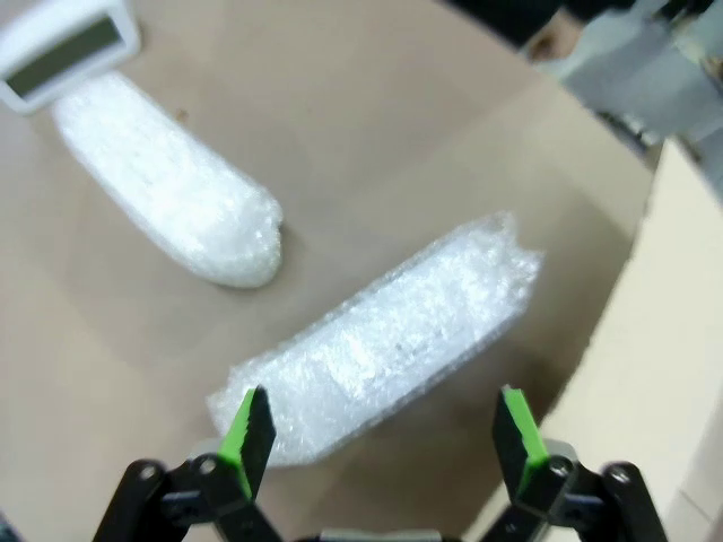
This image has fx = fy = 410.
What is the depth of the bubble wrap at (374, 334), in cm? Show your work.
Actual size: about 5.3 cm
Opposite edges: (351, 298), (413, 396)
Size in pixels = sqrt((413 - 351)^2 + (396 - 298)^2) = 116 px
Depth = focal length * actual size / size in pixels = 410 * 5.3 / 116 = 18.7 cm
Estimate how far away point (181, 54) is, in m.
0.280
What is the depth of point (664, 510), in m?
0.146
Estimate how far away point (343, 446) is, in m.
0.244
